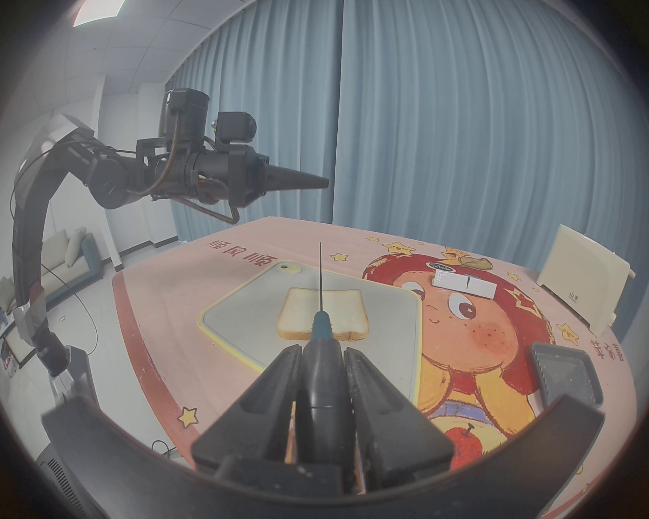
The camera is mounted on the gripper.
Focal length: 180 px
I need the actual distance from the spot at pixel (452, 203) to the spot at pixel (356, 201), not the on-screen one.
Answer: 53.5 centimetres
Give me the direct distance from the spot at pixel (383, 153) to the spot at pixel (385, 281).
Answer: 85.9 centimetres
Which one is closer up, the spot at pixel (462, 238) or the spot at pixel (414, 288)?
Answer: the spot at pixel (414, 288)
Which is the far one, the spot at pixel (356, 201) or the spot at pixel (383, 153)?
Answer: the spot at pixel (356, 201)
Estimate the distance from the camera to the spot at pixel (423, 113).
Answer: 65.1 centimetres
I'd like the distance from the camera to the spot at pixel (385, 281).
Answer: 28.5 centimetres
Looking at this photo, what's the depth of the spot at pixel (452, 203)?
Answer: 76.3 centimetres
